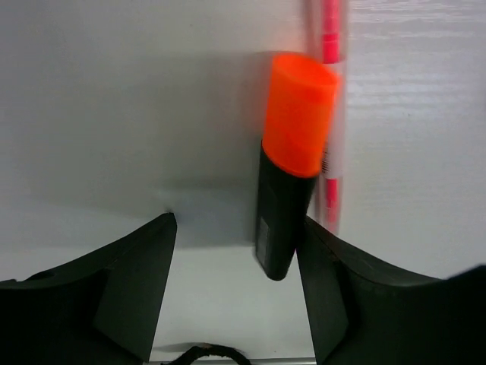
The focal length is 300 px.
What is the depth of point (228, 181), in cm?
13.4
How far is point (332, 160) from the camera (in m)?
0.12
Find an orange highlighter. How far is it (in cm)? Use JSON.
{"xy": [304, 85], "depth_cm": 8.5}
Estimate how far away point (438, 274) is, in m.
0.19
